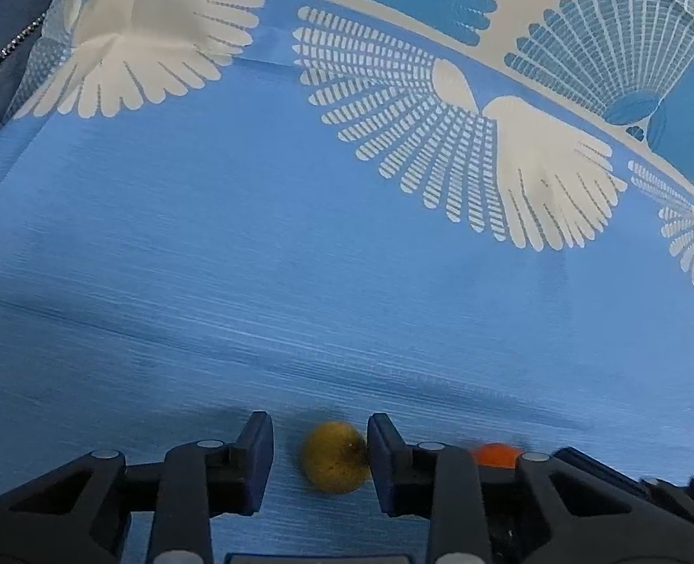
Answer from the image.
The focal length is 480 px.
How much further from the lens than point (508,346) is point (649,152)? 5.3 in
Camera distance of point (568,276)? 10.9 in
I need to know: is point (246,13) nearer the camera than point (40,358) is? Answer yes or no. no
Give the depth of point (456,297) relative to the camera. 9.5 in
